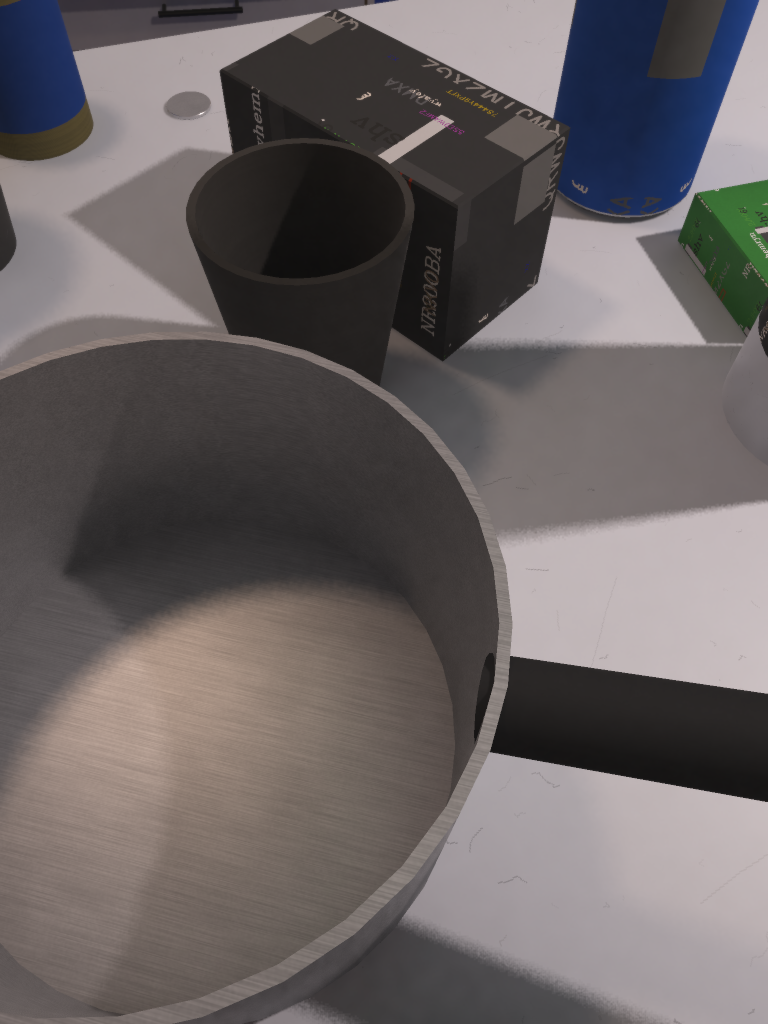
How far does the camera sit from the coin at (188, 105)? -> 45.8 cm
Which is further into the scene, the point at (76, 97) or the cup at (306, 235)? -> the point at (76, 97)
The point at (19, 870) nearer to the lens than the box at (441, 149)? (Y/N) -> Y
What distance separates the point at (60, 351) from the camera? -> 23.3 cm
